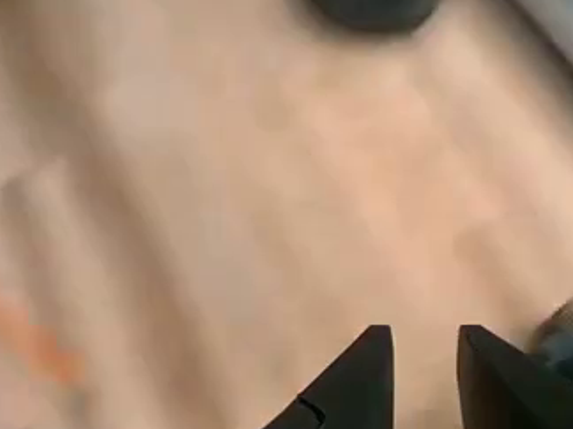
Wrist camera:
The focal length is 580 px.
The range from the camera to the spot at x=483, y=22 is 47 centimeters.
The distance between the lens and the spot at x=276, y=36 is 48 centimeters.
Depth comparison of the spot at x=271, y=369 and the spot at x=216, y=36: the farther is the spot at x=216, y=36.
